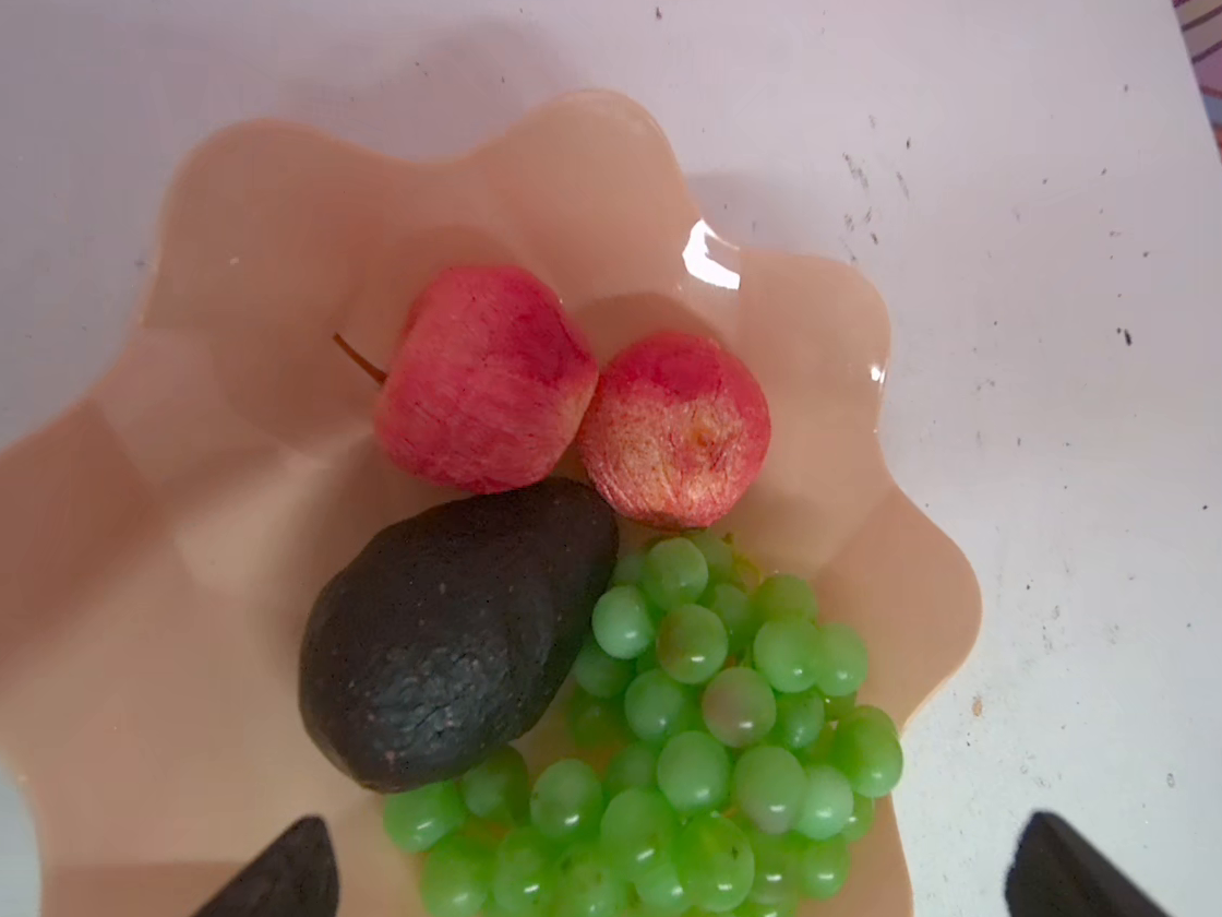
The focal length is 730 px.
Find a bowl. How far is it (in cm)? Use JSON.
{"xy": [112, 571], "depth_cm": 16.0}
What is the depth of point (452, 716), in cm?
17.0
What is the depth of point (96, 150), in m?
0.211
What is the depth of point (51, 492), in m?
0.148
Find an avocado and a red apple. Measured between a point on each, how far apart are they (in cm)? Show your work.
Avocado: at (447, 630), depth ≈ 17.2 cm
Red apple: at (491, 380), depth ≈ 17.6 cm
Gap in the image plane ≈ 5.6 cm
Depth gap = 17.6 - 17.2 = 0.4 cm
Total distance = sqrt(gap in the image plane^2 + depth gap^2) = sqrt(5.6^2 + 0.4^2) = 5.6 cm
